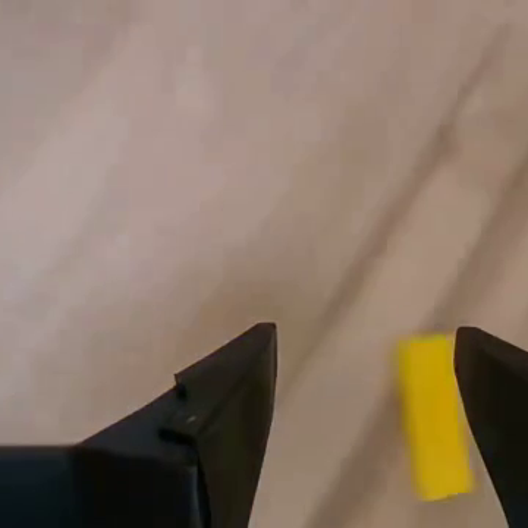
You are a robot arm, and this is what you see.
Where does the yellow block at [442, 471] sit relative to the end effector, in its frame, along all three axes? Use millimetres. 46 to the right, then 109 down, then 79 forward
